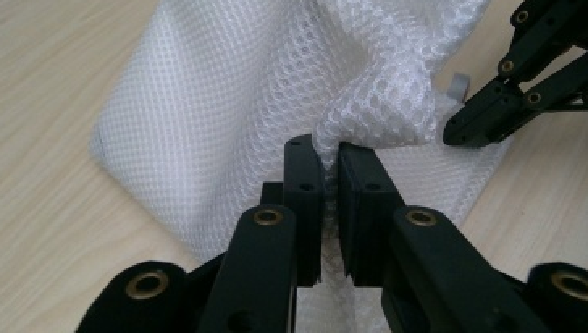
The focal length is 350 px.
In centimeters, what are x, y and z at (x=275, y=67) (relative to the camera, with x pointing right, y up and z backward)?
(-0.7, 3.8, -13.3)

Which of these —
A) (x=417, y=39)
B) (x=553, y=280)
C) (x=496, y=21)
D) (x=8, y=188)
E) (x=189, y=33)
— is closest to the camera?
(x=553, y=280)

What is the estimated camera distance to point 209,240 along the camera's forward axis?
17.0cm

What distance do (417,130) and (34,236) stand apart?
214 mm

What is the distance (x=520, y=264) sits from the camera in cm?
17.1

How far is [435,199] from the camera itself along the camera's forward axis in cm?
18.4

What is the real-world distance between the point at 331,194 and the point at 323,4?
63 millimetres

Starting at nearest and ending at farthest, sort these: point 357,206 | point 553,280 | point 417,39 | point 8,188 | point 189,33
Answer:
point 553,280 < point 357,206 < point 417,39 < point 189,33 < point 8,188

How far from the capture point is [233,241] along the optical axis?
66 mm

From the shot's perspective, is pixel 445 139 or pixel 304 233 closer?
pixel 304 233

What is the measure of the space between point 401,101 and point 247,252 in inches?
2.31

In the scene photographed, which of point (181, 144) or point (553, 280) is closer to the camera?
point (553, 280)

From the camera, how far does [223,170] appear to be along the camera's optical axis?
0.547 ft

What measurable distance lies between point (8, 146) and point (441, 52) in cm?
26.2

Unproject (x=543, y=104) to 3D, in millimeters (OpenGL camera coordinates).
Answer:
(110, 27, -151)

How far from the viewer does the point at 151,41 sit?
0.194 metres

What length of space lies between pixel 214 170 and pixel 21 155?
0.468ft

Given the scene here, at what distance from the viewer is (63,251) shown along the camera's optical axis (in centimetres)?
19.4

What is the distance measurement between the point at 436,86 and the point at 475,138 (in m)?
0.060

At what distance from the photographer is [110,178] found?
21.3cm

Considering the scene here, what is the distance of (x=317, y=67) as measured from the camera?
0.407 ft

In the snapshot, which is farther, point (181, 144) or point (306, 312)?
point (181, 144)

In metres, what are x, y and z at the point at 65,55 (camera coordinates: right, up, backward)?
(-0.170, 0.083, -0.263)
